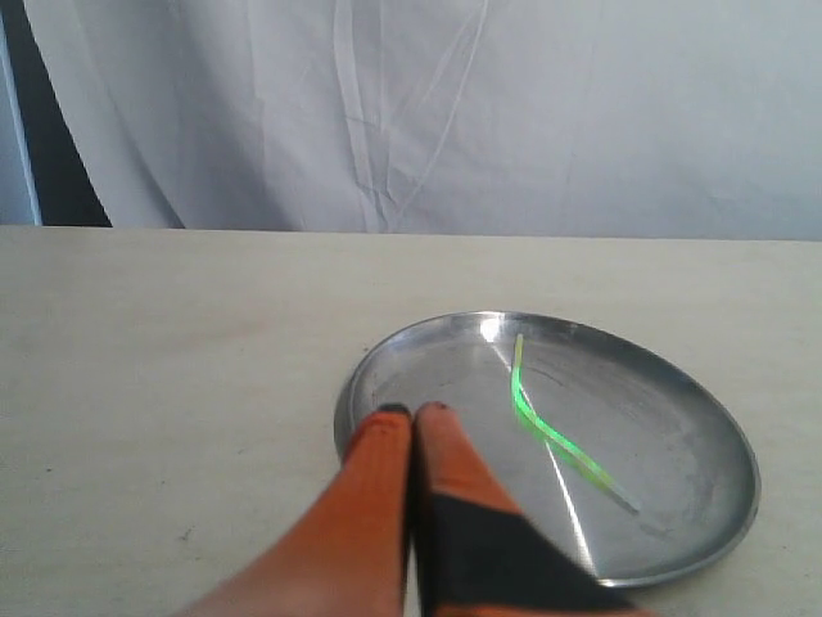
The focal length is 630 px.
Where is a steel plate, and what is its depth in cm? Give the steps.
Position in the image: (672, 446)
Opposite edges: (382, 342), (747, 528)
Span in the image = √((747 - 382)² + (528 - 342)²) = 410 px
Actual span ≈ 26.8 cm
Depth = focal length × actual span / span in the image = 630 × 26.8 / 410 = 41.2 cm
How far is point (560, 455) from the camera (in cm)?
42.3
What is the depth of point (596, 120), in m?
0.876
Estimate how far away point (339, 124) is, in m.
0.816
